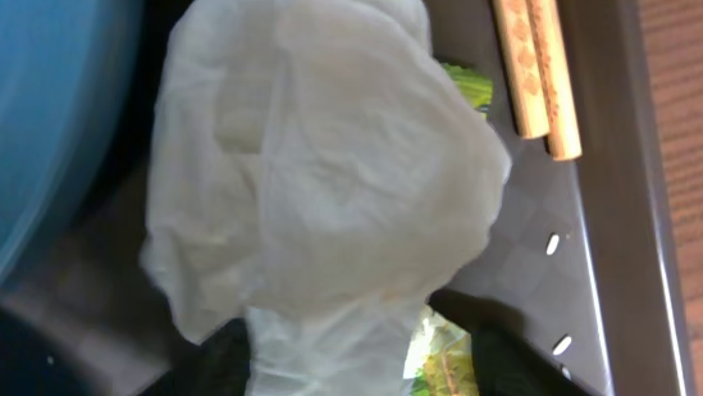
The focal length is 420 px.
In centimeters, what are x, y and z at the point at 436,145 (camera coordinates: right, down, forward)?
(1.6, -1.0, 8.0)

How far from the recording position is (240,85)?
8.7cm

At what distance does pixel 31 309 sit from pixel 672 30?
19.4 cm

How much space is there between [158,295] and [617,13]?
14.4 centimetres

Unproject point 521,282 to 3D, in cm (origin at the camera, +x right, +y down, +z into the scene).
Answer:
(4.9, 2.4, 11.9)

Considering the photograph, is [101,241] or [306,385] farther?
[101,241]

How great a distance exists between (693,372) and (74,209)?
0.185m

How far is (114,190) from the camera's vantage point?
108 mm

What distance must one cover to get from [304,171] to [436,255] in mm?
31

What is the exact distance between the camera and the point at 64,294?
0.110 meters

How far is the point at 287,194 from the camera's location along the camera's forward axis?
81 mm

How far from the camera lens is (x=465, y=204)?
0.081m

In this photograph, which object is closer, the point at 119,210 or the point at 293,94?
the point at 293,94

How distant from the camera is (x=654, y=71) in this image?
0.119 metres

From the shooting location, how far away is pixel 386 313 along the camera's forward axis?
84mm

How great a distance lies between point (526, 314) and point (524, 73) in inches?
2.69

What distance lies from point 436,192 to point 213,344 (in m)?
0.051

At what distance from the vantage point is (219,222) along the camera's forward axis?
89 mm

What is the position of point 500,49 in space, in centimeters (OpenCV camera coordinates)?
(4.0, -4.0, 11.1)

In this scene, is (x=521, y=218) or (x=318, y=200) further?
(x=521, y=218)

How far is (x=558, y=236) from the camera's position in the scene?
0.388 feet
